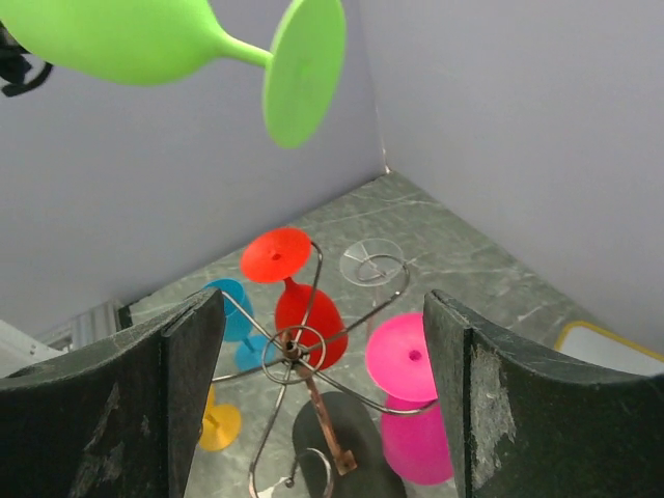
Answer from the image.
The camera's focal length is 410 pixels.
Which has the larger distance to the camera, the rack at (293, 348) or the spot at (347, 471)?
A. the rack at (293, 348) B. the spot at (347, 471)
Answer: B. the spot at (347, 471)
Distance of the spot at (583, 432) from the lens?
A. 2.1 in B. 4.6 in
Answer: A. 2.1 in
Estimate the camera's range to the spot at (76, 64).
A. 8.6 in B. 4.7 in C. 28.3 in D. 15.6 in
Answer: A. 8.6 in
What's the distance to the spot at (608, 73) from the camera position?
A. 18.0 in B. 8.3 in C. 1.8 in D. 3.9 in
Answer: A. 18.0 in
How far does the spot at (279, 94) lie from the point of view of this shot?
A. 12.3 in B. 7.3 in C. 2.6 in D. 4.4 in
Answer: B. 7.3 in
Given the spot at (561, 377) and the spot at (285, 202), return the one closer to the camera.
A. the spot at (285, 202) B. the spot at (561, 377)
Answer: B. the spot at (561, 377)
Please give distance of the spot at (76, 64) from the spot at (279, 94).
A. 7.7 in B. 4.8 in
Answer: B. 4.8 in
